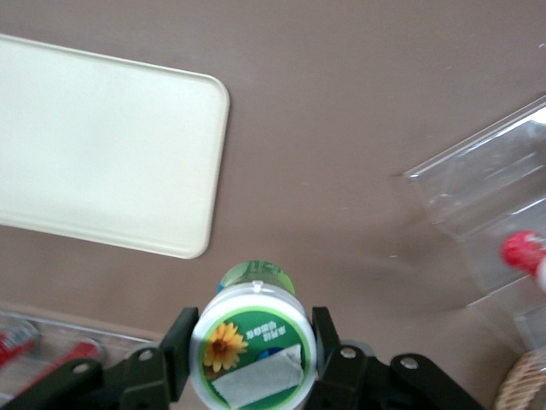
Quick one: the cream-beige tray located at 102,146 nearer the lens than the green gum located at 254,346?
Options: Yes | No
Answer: No
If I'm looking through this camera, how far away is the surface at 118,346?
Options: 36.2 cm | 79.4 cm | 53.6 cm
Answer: 53.6 cm
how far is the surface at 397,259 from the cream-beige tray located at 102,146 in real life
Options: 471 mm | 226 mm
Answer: 471 mm
